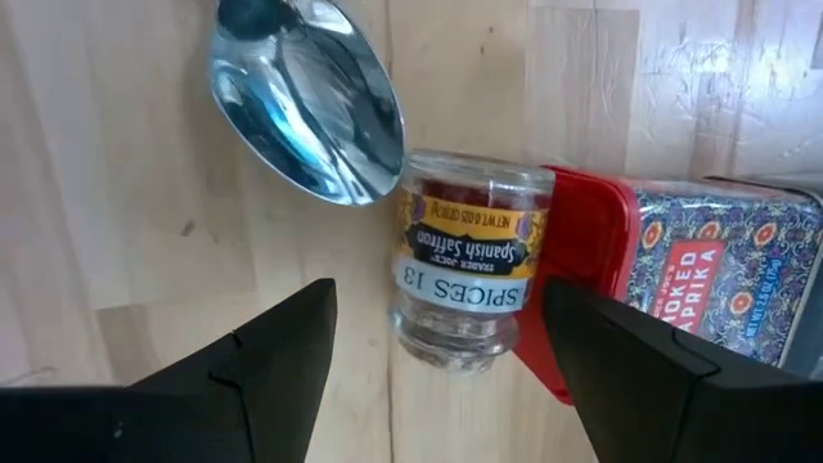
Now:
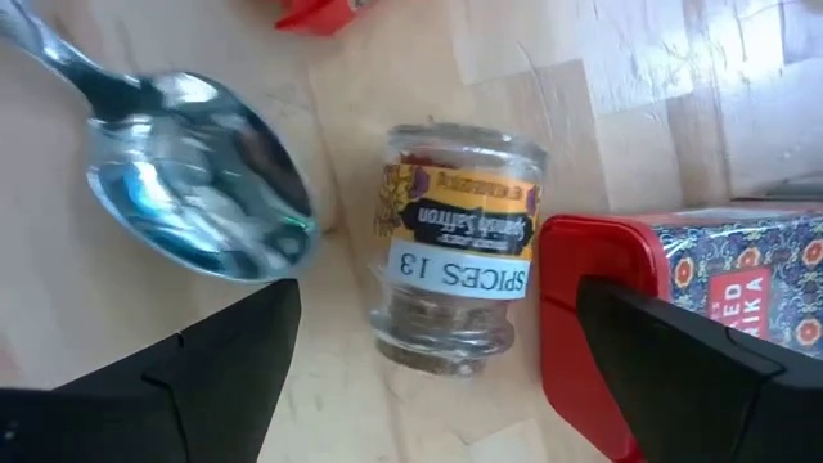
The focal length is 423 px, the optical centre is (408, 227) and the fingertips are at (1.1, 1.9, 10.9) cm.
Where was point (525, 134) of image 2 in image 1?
[571, 65]
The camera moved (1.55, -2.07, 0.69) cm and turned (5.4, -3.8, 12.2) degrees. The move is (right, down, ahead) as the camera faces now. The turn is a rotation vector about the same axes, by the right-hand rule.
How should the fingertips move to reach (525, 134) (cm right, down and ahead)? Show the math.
Match in image 1: (571, 65)
Lens distortion: small
With the camera's turn undone = (571, 65) rotated by (-5.4, 3.8, -12.2) degrees = (564, 73)
Parallax in y = 73 - 134 = -61 px
Pixels from centre = 73 - 227 = -154 px
Depth = (focal length * move down - pixels from centre * move ahead) / parallax = (423 * (-2.07) - (-154) * 0.69) / (-61) = (-875.61 - (-106.26)) / (-61) = -769.35 / (-61) = 12.6 cm
Right of the camera = (x - centre x) * depth / focal length = (525 - 408) * 12.6 / 423 = 3.5 cm
Down from the camera = (y - centre y) * depth / focal length = (134 - 227) * 12.6 / 423 = -2.8 cm
Offset = (right, down, depth) - fingertips = (3.5, -2.8, 12.6) - (1.1, 1.9, 10.9) = (2.4, -4.7, 1.7) cm
Would the fingertips close on that exact spot? no
